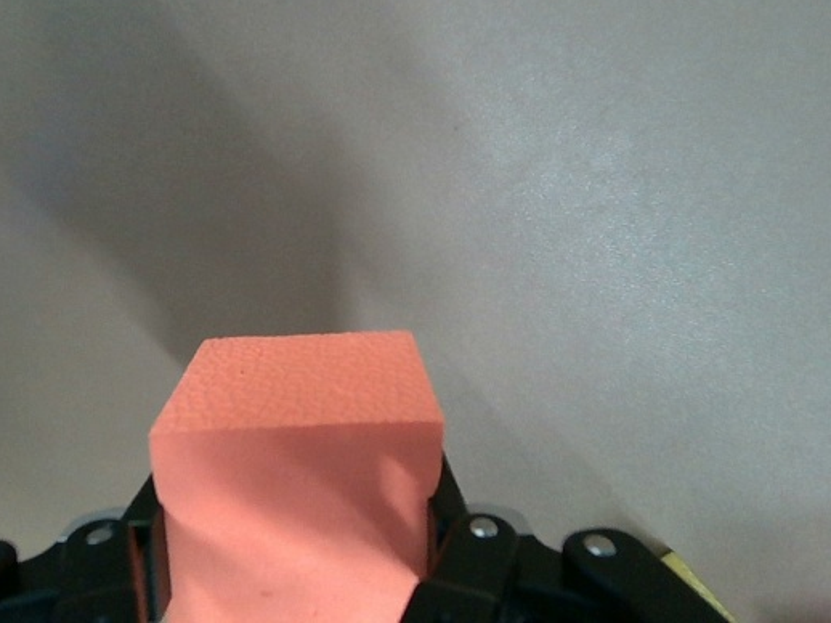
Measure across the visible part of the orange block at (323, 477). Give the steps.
Real size ≈ 5.8 cm
Edges: (154, 477), (438, 477)
Size in pixels = 438 - 154 = 284 px
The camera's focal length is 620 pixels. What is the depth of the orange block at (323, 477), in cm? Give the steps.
Distance = focal length × real size / size in pixels = 620 × 5.8 / 284 = 12.7 cm
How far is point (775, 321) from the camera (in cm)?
22.2
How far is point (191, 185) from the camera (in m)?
0.228
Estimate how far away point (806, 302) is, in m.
0.220
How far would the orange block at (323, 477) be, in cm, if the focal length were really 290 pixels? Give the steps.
Distance = focal length × real size / size in pixels = 290 × 5.8 / 284 = 5.9 cm
